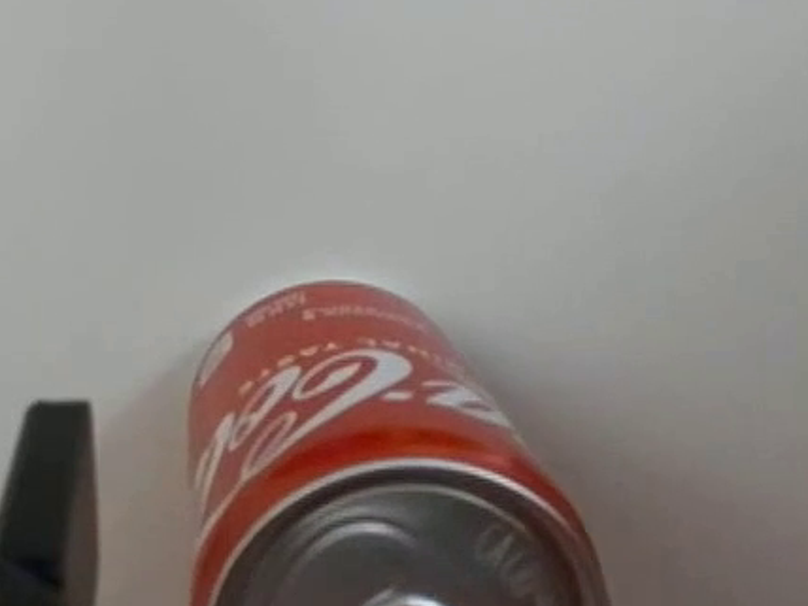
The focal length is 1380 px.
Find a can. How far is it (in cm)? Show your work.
Location: (397, 576)
Edge pixels: (194, 555), (556, 486)
Size in the image = √((556 − 194)² + (555 − 486)²) = 369 px
Physical size ≈ 4.9 cm
Depth = focal length × physical size ÷ size in the image = 1380 × 4.9 ÷ 369 = 18.3 cm
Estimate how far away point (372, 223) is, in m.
0.27
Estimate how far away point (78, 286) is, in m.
0.28
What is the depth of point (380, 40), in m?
0.27
